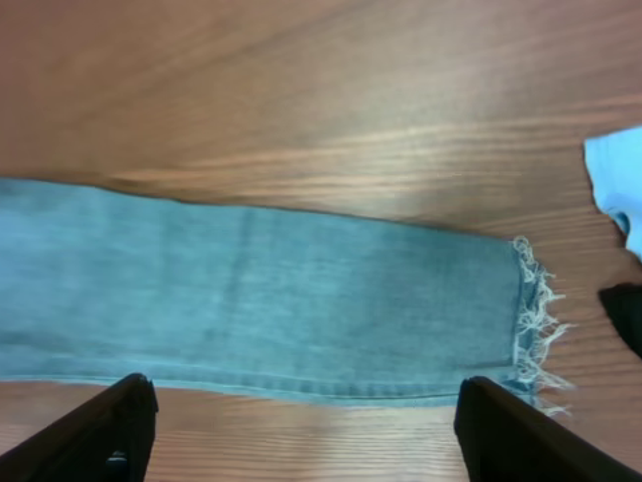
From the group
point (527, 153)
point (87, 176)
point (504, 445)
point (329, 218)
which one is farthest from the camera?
point (87, 176)

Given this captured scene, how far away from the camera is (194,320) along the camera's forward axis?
1.454ft

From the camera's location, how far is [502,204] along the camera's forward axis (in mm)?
360

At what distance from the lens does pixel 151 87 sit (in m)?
0.41

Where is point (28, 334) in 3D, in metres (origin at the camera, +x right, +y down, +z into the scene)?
(-0.345, 0.110, 0.496)

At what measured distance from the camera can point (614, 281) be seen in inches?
13.79

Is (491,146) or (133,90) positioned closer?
(491,146)

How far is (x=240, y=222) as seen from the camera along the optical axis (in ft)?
1.35

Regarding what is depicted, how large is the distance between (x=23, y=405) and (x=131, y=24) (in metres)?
0.46

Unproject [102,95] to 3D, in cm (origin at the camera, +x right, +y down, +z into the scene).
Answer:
(-22.0, -14.6, 42.6)

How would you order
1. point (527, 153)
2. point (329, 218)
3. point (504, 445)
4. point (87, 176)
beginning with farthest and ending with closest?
point (87, 176)
point (329, 218)
point (527, 153)
point (504, 445)

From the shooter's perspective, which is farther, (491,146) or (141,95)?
(141,95)

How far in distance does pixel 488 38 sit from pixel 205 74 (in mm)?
245

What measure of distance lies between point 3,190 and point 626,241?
0.60 m

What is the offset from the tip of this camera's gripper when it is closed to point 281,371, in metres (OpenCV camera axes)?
(-0.036, 0.095, 0.335)

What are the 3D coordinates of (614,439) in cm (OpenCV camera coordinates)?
(24.5, 16.6, 37.0)

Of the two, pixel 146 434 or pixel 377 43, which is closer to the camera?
pixel 146 434

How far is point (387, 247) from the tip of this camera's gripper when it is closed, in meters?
0.30

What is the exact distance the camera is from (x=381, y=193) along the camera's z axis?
38.0cm

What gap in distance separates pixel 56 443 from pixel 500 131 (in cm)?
36.2

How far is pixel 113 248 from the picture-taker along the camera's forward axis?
45.1 cm

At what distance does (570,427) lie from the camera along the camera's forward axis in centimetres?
37.6

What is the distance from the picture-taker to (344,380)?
1.366 feet

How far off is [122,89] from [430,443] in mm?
452

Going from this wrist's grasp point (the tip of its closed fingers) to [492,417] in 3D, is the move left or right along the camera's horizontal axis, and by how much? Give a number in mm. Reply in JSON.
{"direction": "right", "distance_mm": 35}

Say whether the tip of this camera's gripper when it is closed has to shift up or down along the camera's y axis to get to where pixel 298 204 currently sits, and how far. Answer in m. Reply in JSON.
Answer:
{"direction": "up", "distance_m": 0.068}

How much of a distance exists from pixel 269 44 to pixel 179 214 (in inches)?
7.10
